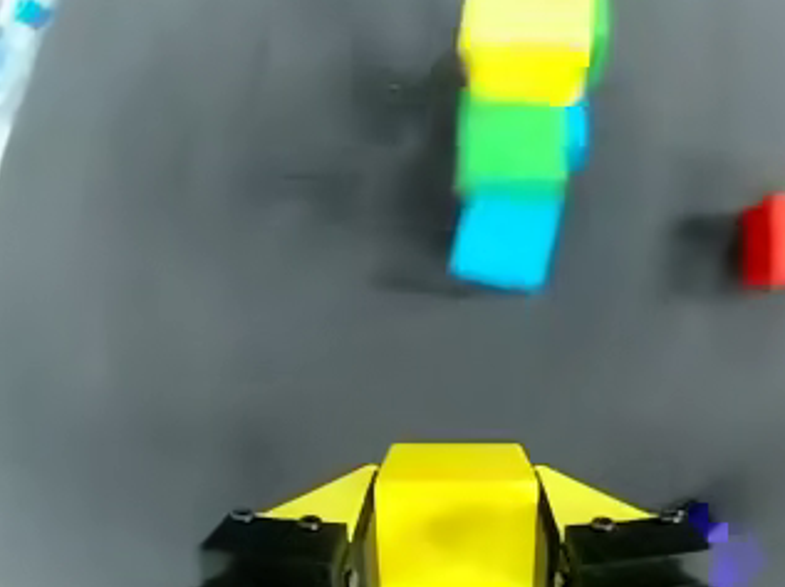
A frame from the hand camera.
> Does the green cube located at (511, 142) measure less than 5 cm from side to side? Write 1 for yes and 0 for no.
1
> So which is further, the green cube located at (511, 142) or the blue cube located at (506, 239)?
blue cube
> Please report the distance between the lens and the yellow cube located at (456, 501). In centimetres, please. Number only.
9.1
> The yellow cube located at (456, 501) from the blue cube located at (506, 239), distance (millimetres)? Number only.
98
